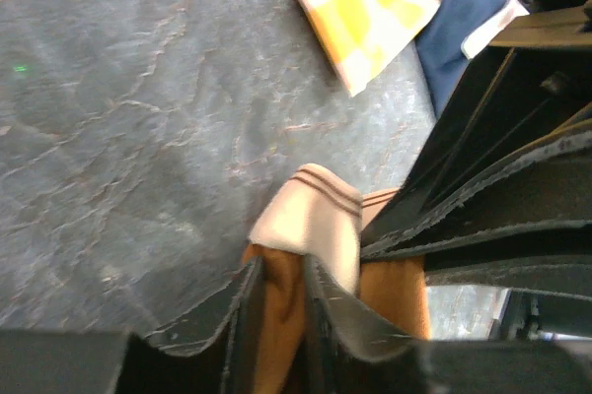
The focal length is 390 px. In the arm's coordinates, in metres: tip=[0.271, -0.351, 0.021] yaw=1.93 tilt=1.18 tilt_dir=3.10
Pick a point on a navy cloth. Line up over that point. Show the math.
Navy cloth: at (470, 2)
Going straight down, the gripper lands at: (277, 266)
Offset right in the picture ≈ 0.148 m
Offset up in the picture ≈ 0.174 m
Picture right, in the arm's axes = (cos(yaw), sin(yaw)) = (cos(1.93), sin(1.93)) = (-0.352, 0.936)
Picture up, in the arm's axes = (-sin(yaw), cos(yaw)) = (-0.936, -0.352)
Move = offset right × picture right + offset up × picture up = 0.148 × (-0.352, 0.936) + 0.174 × (-0.936, -0.352) = (-0.215, 0.077) m
Goal = tip + move = (0.271, -0.351) + (-0.215, 0.077) = (0.056, -0.274) m
Length of the move = √((-0.215)² + 0.077²) = 0.228 m
Lined up to begin with (within 0.02 m)? 0.228 ≥ 0.02, so no
